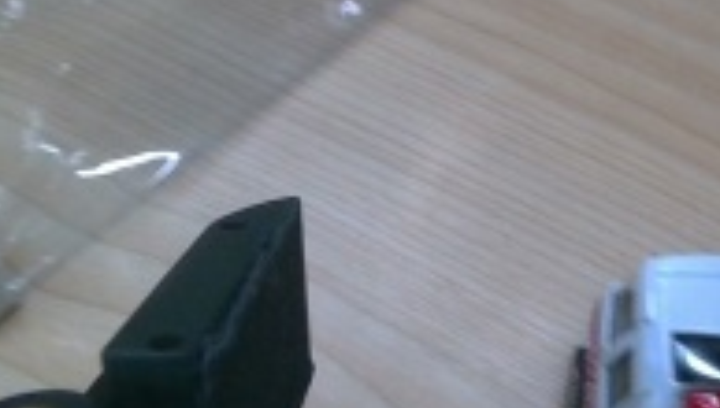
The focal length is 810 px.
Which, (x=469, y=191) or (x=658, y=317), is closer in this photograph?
(x=658, y=317)

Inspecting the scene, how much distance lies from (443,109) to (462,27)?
0.030 meters

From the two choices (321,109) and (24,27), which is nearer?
(321,109)

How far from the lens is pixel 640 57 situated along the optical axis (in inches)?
7.97

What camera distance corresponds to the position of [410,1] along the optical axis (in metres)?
0.220

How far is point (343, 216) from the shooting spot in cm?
17.9

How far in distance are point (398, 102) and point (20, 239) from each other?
0.289 ft

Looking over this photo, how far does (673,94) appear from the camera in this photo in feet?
0.637

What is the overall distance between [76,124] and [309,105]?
0.054m

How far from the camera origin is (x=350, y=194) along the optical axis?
182 millimetres

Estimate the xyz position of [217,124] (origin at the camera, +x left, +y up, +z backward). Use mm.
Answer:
(33, 19, -197)

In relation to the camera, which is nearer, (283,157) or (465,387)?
(465,387)

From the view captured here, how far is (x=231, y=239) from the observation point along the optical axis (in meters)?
0.085

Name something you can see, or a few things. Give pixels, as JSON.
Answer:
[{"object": "clear plastic bag", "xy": [61, 9]}]

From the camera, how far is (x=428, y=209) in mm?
178

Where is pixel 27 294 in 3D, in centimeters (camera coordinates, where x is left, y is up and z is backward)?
(6.5, -1.8, -17.2)

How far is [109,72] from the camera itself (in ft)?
0.686

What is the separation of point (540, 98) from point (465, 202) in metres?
0.038
